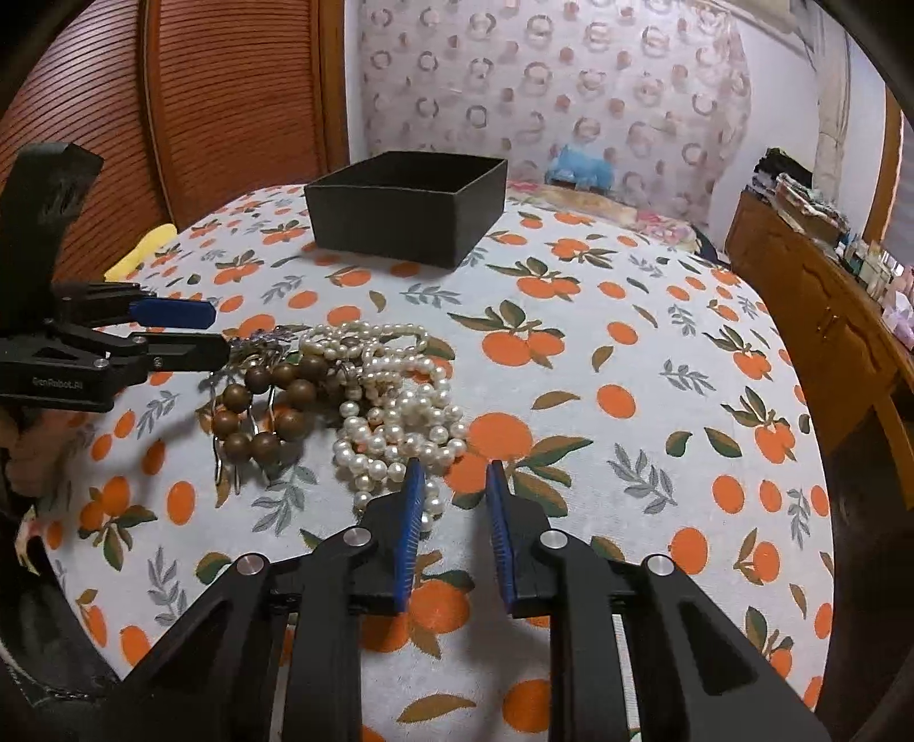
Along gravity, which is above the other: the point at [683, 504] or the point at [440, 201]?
The point at [440, 201].

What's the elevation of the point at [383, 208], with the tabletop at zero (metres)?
0.041m.

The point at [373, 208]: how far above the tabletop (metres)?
0.040m.

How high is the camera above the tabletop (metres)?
0.127m.

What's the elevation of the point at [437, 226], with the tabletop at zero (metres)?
0.032m.

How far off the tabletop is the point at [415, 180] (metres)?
0.025m.

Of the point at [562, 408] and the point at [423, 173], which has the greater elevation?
The point at [423, 173].

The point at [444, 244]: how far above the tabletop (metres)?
0.020m.

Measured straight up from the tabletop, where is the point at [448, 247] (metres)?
0.017m.

